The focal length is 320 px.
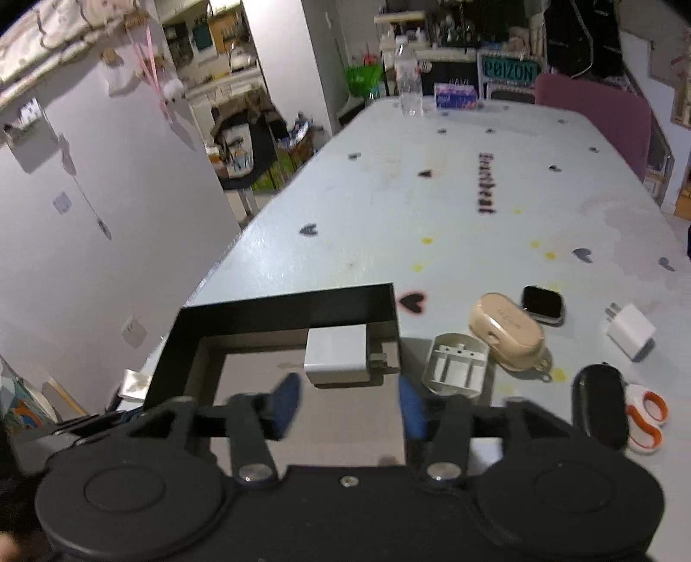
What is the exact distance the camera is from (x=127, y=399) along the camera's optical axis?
0.279 metres

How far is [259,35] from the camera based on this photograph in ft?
5.045

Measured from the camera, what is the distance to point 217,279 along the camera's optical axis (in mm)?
403

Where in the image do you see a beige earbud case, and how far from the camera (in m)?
(507, 333), 0.229 m

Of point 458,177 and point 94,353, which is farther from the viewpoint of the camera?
point 94,353

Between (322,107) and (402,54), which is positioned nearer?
(402,54)

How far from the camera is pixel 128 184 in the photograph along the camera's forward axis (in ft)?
2.824

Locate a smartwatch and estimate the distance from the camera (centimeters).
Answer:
(542, 303), 27.2 centimeters

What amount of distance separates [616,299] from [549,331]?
0.353ft

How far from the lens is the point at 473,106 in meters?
0.732

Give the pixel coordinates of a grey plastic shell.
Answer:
(457, 365)

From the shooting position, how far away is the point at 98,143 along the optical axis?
2.300 feet

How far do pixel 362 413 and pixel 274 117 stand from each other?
163.6 centimetres

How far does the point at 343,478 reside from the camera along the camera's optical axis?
0.055 meters

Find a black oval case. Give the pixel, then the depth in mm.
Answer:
(600,404), 178 mm

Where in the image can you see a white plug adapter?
(630, 331)

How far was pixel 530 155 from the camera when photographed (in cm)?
50.9

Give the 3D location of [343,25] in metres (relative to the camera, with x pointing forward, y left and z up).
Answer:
(1.718, 0.068, 2.012)

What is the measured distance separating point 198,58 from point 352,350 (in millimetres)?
3350

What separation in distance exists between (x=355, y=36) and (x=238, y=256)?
2.307m

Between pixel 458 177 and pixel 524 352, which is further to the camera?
pixel 458 177

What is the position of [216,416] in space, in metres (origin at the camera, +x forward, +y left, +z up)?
(0.082, 0.039, -0.033)
